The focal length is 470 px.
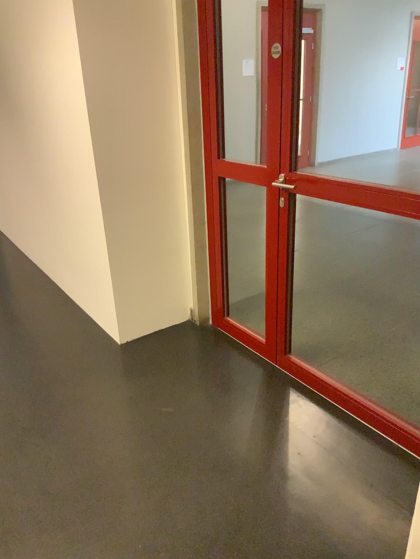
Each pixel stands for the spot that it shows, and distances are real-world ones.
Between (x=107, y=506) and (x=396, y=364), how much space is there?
1686 millimetres

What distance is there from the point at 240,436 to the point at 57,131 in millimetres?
2078

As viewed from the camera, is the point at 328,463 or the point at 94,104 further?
the point at 94,104

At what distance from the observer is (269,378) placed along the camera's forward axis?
8.27 feet

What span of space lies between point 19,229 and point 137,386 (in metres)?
2.76

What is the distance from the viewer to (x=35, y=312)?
3.38m

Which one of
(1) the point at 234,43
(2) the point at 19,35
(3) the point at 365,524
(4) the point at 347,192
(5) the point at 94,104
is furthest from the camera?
(2) the point at 19,35

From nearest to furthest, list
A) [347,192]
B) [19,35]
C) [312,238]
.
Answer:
[347,192], [19,35], [312,238]

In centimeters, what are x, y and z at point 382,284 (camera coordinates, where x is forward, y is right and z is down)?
(358, 134, 8)

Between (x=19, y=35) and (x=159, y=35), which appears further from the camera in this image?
(x=19, y=35)

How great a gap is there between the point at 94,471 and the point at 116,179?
4.87 feet

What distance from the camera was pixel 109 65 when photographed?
236 centimetres

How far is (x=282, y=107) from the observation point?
205 cm

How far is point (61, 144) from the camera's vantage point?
285 cm

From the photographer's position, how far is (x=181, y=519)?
171 centimetres

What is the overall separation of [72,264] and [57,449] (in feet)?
4.82

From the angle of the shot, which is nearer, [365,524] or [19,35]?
[365,524]

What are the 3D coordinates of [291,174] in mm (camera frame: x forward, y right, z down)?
(2168, 381, -461)

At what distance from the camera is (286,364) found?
8.18ft

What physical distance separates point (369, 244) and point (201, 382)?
2.55 metres

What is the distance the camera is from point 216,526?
5.54 ft

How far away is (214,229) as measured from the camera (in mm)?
2771

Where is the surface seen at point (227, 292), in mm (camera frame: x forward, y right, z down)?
(3406, 135, 141)
